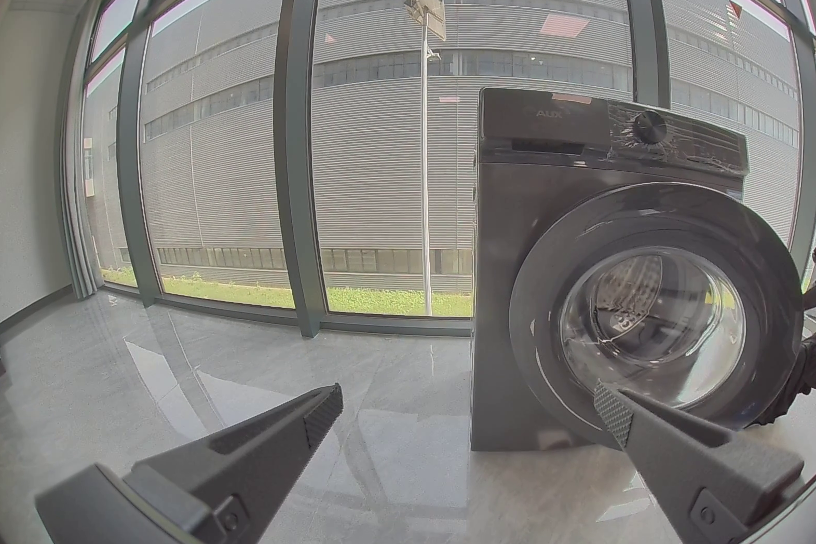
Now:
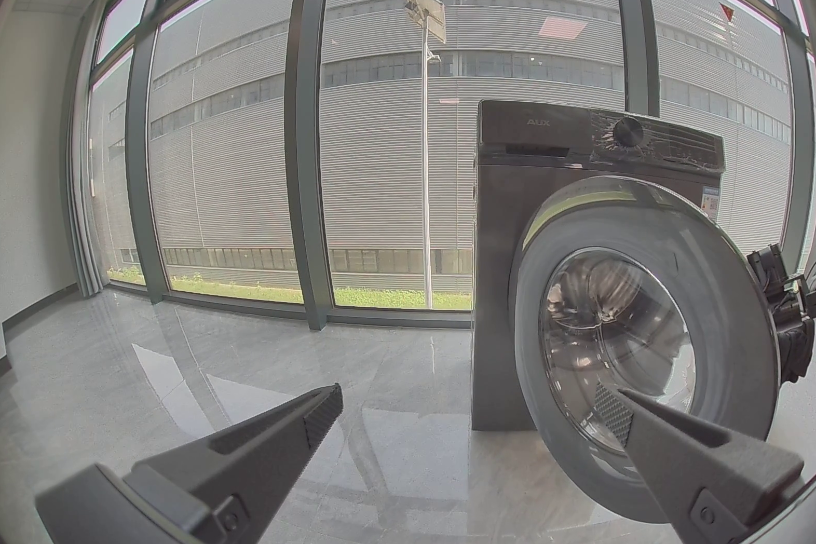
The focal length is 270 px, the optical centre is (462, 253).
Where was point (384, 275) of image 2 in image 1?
[381, 280]
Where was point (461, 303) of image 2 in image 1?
[461, 306]
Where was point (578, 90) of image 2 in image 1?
[584, 86]
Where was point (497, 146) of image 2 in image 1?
[501, 140]
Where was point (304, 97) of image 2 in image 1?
[297, 93]
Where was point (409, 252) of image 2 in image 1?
[409, 251]
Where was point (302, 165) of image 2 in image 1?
[294, 164]
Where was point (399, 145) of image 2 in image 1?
[397, 143]
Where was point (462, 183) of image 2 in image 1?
[463, 183]
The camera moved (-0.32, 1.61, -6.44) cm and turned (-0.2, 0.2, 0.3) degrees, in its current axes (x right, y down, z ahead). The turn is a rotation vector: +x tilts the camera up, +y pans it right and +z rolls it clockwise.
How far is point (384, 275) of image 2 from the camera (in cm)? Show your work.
Match in image 1: (381, 280)
Lens distortion: small
With the camera's turn undone = (381, 280) rotated by (0.2, -0.2, -0.3) degrees = (380, 280)
Shift in y = 280 − 275 = 5 px, too small to triangulate
Depth ≈ 126.6 cm
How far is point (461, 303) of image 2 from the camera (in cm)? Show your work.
Match in image 1: (461, 306)
Lens distortion: small
With the camera's turn undone = (461, 306) rotated by (0.2, -0.2, -0.3) degrees = (460, 305)
Shift in y = 305 − 303 = 2 px, too small to triangulate
Depth ≈ 129.4 cm
